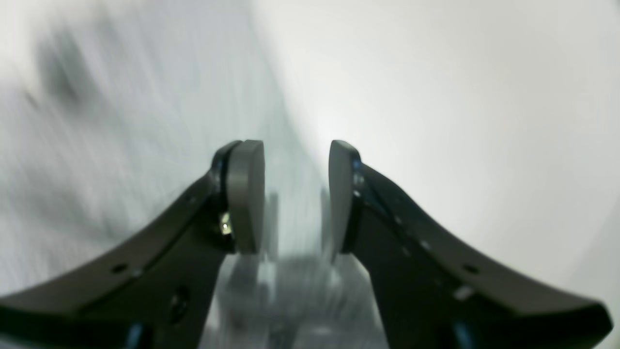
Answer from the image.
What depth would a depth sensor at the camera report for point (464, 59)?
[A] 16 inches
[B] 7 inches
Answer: [B]
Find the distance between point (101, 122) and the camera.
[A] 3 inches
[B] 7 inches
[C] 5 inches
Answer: [B]
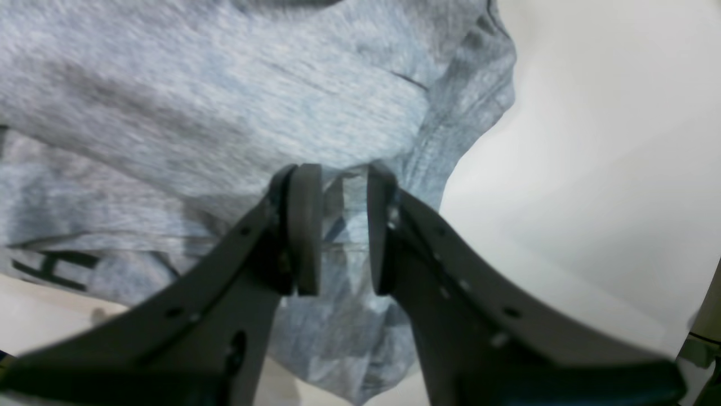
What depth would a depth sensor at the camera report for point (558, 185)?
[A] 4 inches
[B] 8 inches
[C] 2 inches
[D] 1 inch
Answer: [B]
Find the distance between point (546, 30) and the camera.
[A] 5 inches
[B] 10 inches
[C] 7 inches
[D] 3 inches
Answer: [C]
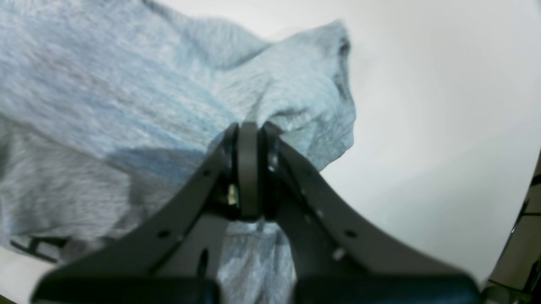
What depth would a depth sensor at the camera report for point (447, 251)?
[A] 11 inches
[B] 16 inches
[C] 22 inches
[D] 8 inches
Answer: [A]
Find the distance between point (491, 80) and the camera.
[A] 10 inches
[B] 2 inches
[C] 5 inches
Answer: [A]
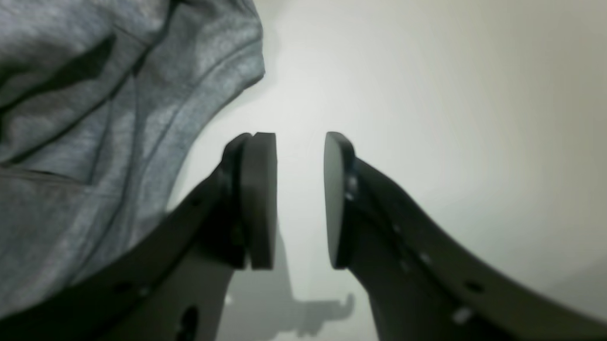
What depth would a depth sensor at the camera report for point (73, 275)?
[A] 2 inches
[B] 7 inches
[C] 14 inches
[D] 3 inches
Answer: [B]
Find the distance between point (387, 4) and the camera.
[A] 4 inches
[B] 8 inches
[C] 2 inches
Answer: [B]
